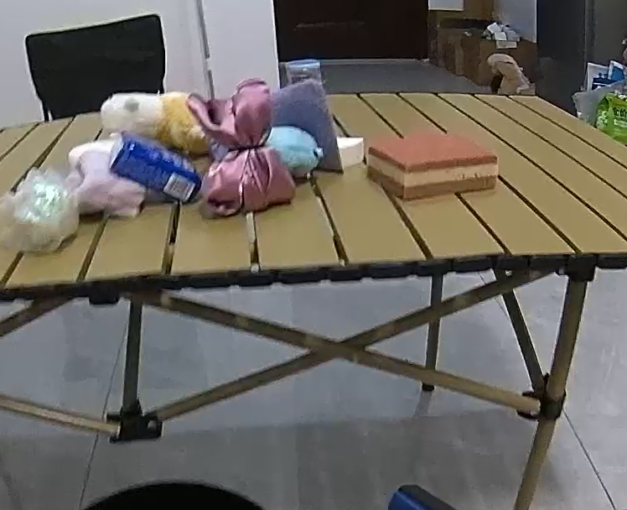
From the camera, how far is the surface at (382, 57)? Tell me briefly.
4.349 metres from the camera.
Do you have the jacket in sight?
nope
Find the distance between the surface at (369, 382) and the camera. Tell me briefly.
Roughly 1.105 metres from the viewpoint.
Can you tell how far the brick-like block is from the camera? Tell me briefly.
Roughly 0.519 metres.
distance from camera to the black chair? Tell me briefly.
1.514 metres.
